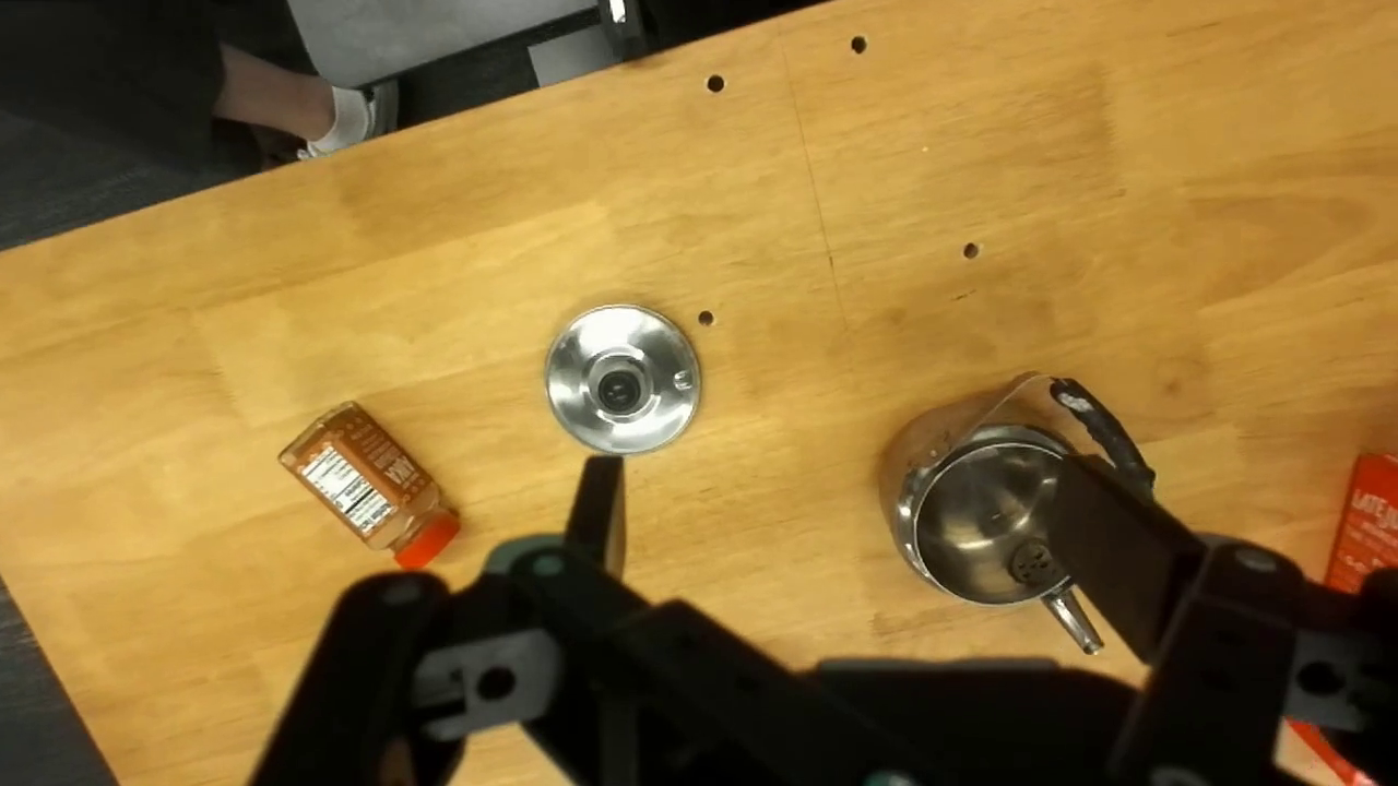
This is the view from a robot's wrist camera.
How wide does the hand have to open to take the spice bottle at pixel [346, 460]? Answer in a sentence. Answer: My estimate is 5.4 cm.
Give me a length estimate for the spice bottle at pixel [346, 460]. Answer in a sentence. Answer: It measures roughly 10.9 cm.
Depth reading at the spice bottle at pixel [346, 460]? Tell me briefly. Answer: Looks like 48.0 cm.
